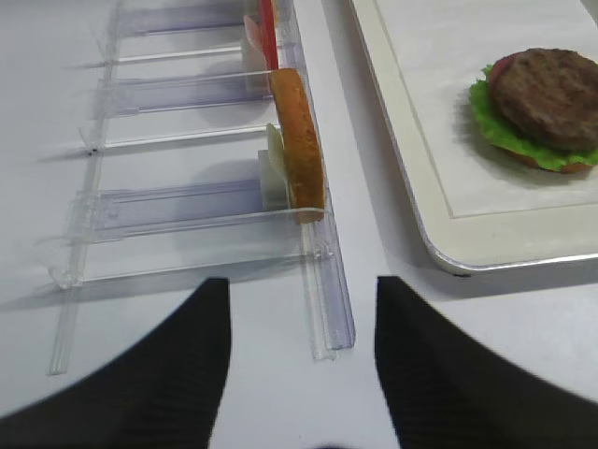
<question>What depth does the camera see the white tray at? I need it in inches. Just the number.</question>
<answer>12.3</answer>
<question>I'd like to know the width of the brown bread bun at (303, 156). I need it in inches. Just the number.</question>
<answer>0.7</answer>
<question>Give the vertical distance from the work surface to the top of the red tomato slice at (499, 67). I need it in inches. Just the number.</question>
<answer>1.5</answer>
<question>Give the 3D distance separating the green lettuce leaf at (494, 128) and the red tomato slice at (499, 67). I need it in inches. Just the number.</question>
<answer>2.1</answer>
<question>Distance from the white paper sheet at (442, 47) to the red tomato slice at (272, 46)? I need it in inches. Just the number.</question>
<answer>6.7</answer>
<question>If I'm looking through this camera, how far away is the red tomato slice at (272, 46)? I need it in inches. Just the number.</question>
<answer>14.2</answer>
